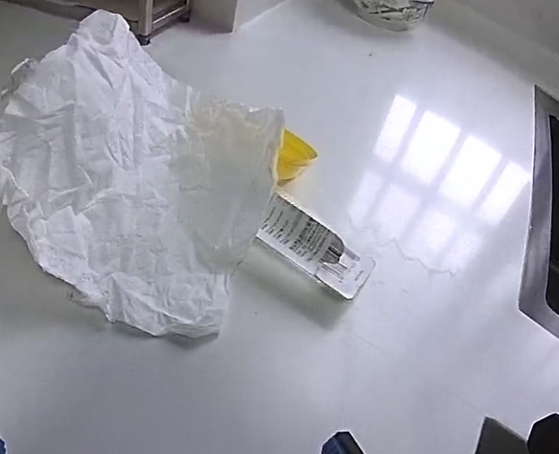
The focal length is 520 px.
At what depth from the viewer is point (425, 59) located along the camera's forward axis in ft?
1.890

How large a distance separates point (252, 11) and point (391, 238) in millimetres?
312

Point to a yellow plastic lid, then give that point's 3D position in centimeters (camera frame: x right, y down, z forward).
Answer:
[295,156], at (1.2, -4.7, 34.7)

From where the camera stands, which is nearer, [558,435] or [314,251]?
[558,435]

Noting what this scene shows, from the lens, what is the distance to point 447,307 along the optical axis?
31.5 cm

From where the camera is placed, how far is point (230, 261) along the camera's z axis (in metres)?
0.286

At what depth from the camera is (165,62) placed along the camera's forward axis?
433mm

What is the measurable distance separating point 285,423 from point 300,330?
0.055 meters

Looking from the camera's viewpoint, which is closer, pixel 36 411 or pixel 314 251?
pixel 36 411

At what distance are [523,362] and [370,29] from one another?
43.6 cm

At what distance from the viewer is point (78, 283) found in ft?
0.788

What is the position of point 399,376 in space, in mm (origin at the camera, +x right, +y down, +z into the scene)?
(68, 79, 271)

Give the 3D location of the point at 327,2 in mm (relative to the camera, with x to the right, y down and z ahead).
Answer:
(72, -288, 625)

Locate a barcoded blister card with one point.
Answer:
[321,249]

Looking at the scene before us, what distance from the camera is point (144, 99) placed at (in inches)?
11.50

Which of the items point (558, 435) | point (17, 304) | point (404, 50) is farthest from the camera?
point (404, 50)

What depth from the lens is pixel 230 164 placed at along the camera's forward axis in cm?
29.5

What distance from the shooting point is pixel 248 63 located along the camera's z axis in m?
0.462

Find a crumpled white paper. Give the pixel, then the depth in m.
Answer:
(114, 211), 0.264 m
